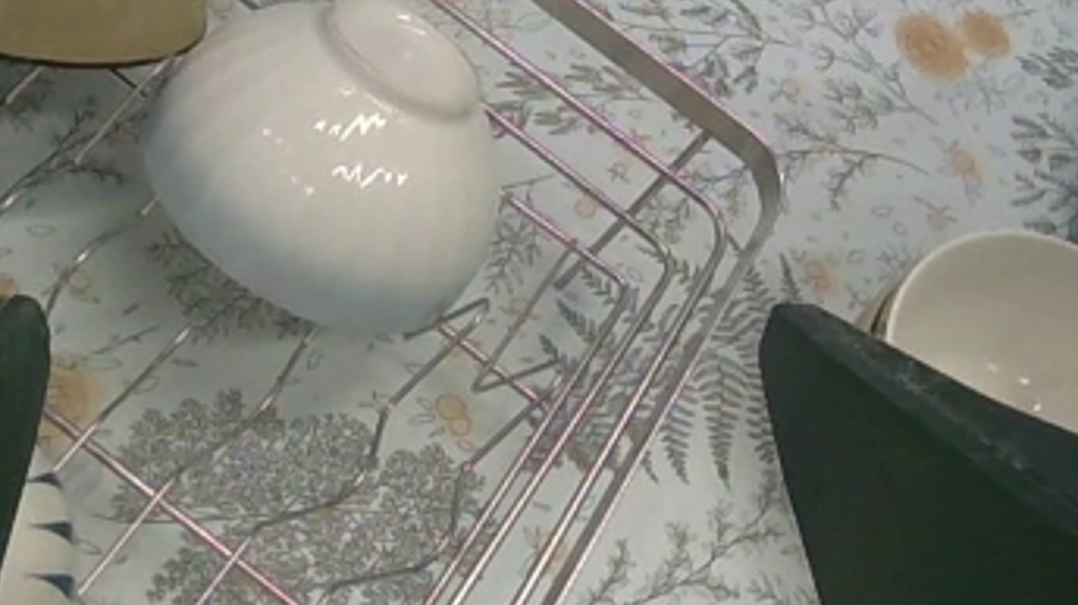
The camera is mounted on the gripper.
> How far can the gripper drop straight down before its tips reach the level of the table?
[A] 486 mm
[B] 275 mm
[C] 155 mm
B
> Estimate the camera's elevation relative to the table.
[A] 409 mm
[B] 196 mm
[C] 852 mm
A
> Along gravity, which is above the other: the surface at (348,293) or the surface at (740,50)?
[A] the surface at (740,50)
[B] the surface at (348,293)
B
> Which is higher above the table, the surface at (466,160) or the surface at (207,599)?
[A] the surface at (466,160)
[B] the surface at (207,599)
A
